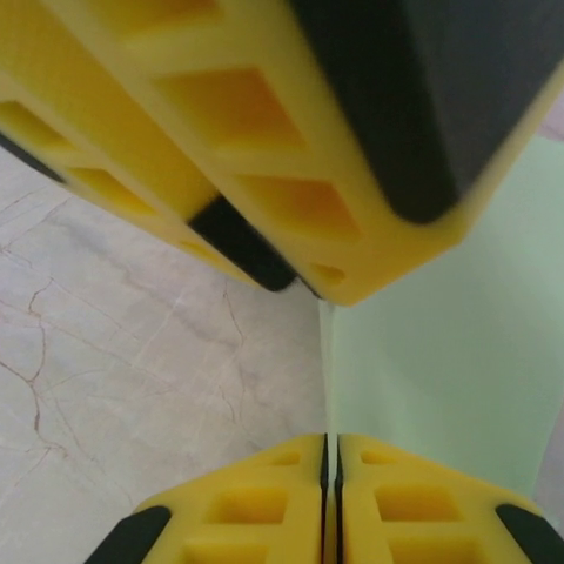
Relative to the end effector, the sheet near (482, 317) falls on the right.
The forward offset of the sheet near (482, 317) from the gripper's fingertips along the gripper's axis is 58 millimetres.
